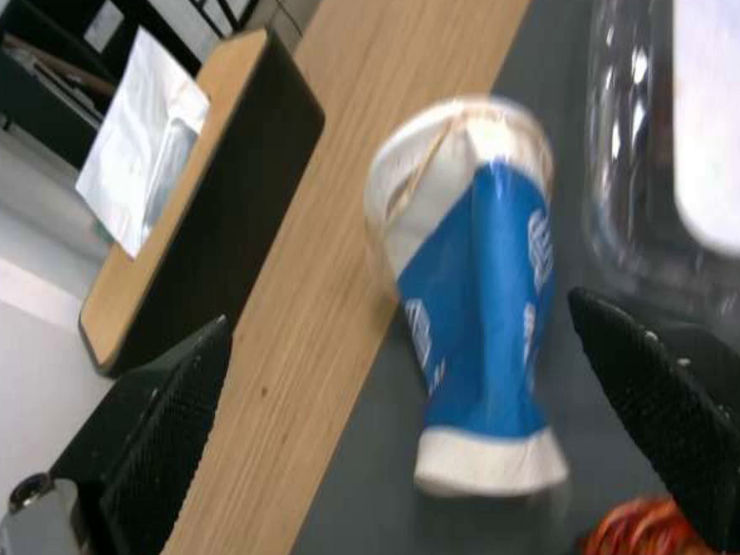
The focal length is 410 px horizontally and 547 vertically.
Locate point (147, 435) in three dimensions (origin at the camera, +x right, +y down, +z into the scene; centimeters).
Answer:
(-4.2, 2.2, 7.6)

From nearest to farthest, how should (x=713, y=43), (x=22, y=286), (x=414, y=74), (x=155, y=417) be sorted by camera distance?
(x=155, y=417) → (x=713, y=43) → (x=22, y=286) → (x=414, y=74)

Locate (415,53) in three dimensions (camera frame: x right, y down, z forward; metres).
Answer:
(0.039, -0.143, 0.348)

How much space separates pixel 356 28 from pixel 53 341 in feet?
1.098

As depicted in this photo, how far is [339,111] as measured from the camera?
377mm

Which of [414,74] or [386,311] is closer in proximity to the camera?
[386,311]

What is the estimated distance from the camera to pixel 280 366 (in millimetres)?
305

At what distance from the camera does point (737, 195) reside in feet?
0.495

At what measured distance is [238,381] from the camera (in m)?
0.322

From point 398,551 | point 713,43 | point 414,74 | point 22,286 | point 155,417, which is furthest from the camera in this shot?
point 414,74

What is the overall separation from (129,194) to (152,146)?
38 millimetres

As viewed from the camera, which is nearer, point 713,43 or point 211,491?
point 713,43

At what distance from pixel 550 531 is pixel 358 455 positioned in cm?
10.9

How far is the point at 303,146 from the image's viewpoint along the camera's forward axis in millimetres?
364

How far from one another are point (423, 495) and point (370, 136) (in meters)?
0.217

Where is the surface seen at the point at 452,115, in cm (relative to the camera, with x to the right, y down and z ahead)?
(4.2, -6.2, 20.7)

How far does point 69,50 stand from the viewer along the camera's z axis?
1786mm

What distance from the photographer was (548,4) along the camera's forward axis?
290 millimetres

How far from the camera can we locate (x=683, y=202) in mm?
157

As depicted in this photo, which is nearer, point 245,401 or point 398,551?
point 398,551

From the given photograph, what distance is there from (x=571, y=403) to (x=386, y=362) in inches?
4.21

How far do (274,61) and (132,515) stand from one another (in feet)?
1.020

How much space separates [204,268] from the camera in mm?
317
